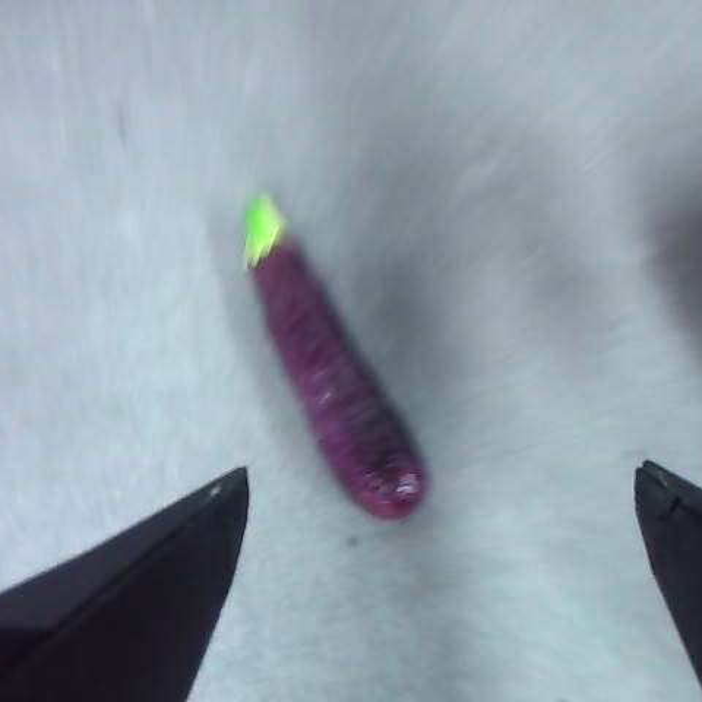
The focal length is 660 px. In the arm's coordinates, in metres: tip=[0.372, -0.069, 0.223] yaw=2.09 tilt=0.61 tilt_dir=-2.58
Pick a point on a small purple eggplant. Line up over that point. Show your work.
Small purple eggplant: at (337, 388)
Spot straight below the gripper: (456, 509)
Offset right in the picture ≈ -0.054 m
Offset up in the picture ≈ 0.054 m
Picture right, in the arm's axes = (cos(yaw), sin(yaw)) = (cos(2.09), sin(2.09)) = (-0.496, 0.868)
Picture up, in the arm's axes = (-sin(yaw), cos(yaw)) = (-0.868, -0.496)
Move = offset right × picture right + offset up × picture up = -0.054 × (-0.496, 0.868) + 0.054 × (-0.868, -0.496) = (-0.020, -0.074) m
New position = tip + move = (0.372, -0.069) + (-0.020, -0.074) = (0.352, -0.143) m
Length of the move = √((-0.020)² + (-0.074)²) = 0.077 m
Lined up before moving (within 0.02 m)? 0.077 ≥ 0.02, so no
